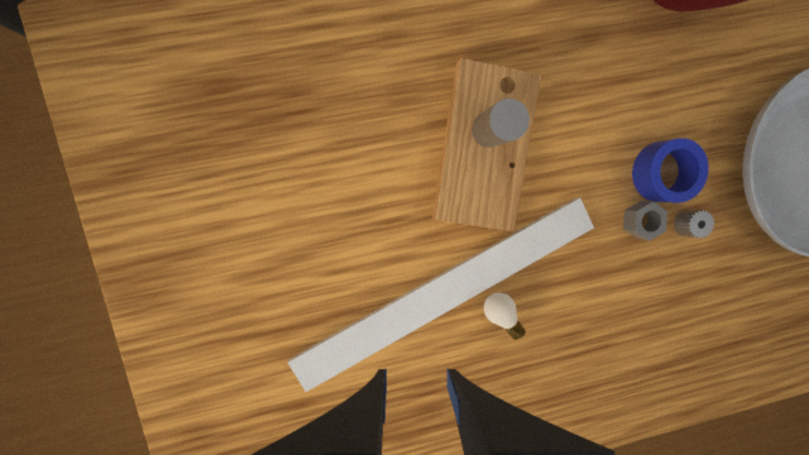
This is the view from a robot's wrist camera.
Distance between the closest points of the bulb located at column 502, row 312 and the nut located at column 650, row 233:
10.6 cm
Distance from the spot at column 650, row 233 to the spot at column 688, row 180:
5.0 cm
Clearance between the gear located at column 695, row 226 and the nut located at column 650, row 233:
1.7 cm
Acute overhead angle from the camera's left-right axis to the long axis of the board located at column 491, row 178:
81 deg
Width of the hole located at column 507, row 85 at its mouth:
1.1 cm
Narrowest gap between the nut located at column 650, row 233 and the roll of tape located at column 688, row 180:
0.4 cm
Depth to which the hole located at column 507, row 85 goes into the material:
0.6 cm
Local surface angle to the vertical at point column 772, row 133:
90 deg
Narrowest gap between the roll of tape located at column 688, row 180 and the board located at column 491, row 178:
9.1 cm
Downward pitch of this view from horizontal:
81 deg
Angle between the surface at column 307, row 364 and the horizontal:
0 deg
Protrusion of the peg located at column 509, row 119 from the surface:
3.6 cm
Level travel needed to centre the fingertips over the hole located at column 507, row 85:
17.4 cm
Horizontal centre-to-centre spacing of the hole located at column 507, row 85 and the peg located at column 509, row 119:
3.3 cm
